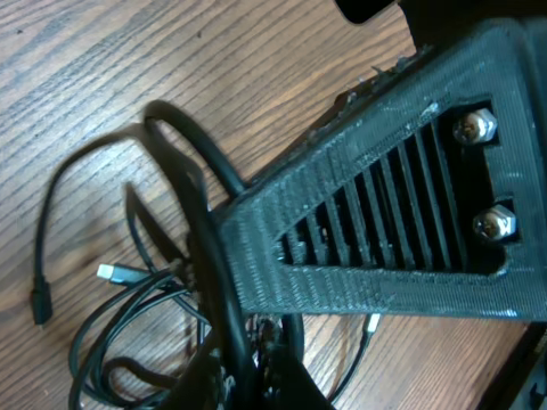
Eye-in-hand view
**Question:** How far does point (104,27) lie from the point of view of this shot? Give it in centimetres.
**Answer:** Approx. 23.7 cm.

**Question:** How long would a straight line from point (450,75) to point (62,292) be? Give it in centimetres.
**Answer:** Approx. 23.2 cm.

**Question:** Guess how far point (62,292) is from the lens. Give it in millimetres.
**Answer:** Approx. 218 mm.

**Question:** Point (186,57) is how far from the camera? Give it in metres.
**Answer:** Approx. 0.262 m.

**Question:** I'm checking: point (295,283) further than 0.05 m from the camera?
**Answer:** Yep.

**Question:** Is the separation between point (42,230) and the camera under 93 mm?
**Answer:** Nope.

